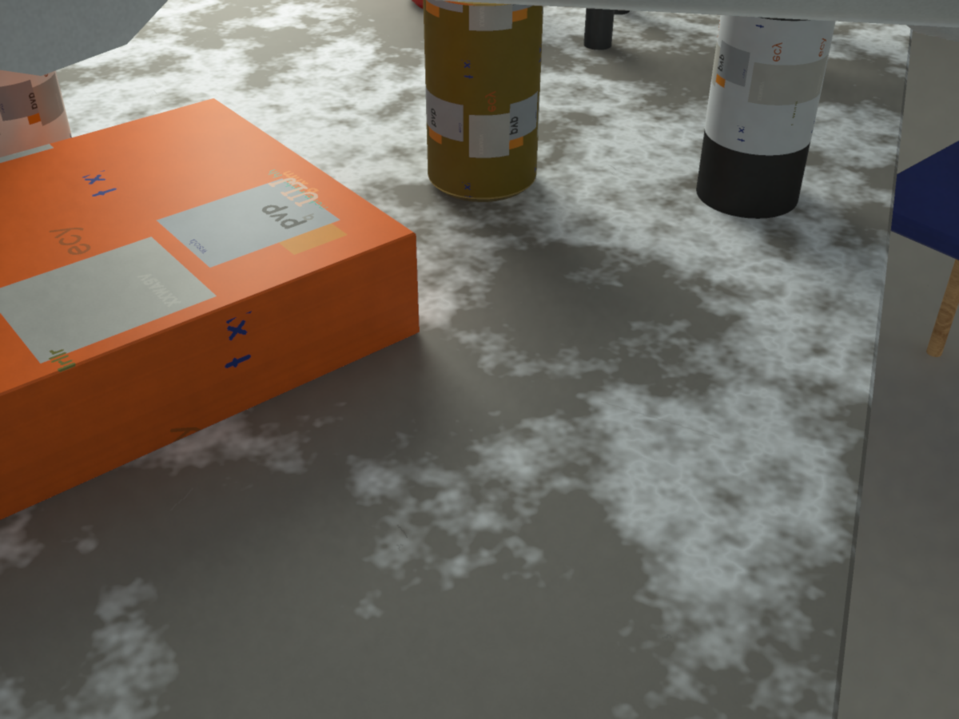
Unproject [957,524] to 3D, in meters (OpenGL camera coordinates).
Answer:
(0.744, -0.257, -1.670)

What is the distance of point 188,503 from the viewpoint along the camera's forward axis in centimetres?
43.0

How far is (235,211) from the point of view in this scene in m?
0.506

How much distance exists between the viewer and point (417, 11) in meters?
0.893

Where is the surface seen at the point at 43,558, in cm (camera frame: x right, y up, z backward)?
(-16.5, -7.5, -40.7)

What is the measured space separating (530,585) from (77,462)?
7.42 inches

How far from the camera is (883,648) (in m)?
1.480

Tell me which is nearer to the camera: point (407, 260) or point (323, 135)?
point (407, 260)

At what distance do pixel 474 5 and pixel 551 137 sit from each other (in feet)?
0.515

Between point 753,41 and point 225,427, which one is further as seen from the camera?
point 753,41

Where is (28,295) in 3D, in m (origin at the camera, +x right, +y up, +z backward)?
(-0.188, 0.027, -0.448)

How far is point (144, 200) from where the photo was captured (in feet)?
1.684

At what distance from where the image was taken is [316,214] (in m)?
0.504

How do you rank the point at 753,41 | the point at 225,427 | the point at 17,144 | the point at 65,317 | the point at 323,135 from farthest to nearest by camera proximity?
the point at 323,135 > the point at 17,144 > the point at 753,41 > the point at 225,427 > the point at 65,317

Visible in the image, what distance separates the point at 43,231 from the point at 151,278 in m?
0.071

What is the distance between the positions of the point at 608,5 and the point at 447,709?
0.761 feet

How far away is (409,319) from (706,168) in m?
0.216

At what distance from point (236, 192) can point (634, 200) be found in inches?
9.42

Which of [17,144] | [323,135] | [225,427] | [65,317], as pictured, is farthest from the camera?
[323,135]

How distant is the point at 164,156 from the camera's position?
21.70 inches

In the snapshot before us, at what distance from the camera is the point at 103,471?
0.442 m

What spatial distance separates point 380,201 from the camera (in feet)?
2.070
